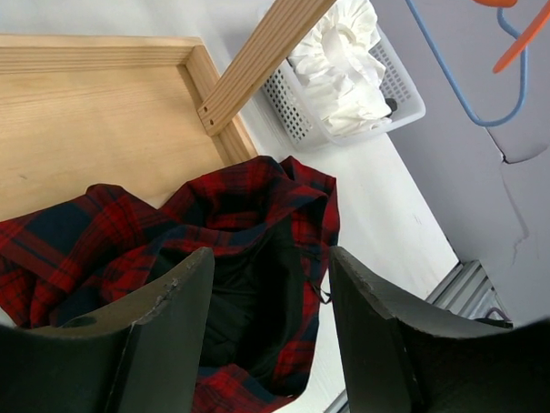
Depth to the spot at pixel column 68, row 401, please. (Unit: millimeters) 53
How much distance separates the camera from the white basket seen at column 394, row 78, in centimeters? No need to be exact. 77
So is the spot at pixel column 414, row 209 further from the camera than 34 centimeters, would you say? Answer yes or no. yes
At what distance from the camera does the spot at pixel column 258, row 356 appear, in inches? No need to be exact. 16
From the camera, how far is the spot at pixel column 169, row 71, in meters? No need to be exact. 0.54
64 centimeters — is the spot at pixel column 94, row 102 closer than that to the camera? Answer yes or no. yes
